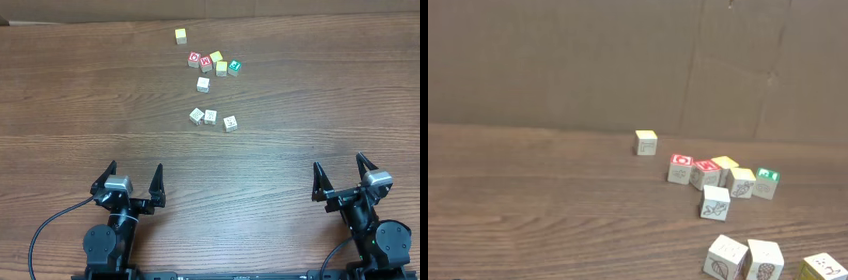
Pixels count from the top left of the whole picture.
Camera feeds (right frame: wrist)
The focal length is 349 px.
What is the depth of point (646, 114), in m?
0.616
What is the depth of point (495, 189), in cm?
43.2
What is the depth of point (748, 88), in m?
0.610
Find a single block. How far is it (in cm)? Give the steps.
Location: (716, 202)
Opposite edges: (713, 220), (717, 187)
Apparent span = sqrt((717 - 713)^2 + (220 - 187)^2) = 33 px
Actual span: about 4.0 cm
Depth = focal length * actual span / apparent span = 349 * 4.0 / 33 = 42.3 cm
